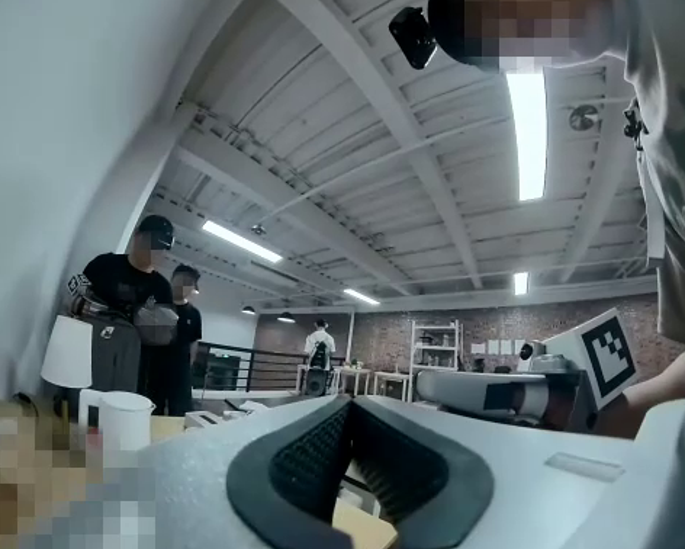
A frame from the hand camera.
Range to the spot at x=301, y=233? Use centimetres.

Roughly 369.7cm.

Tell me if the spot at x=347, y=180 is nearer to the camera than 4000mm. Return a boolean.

True

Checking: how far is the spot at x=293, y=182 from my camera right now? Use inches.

Roughly 101.1in.

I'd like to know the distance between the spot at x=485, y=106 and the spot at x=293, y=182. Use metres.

Roughly 2.118m.

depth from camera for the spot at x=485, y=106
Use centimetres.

Roughly 132.4cm.

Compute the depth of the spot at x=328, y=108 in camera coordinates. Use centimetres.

Roughly 163.8cm.

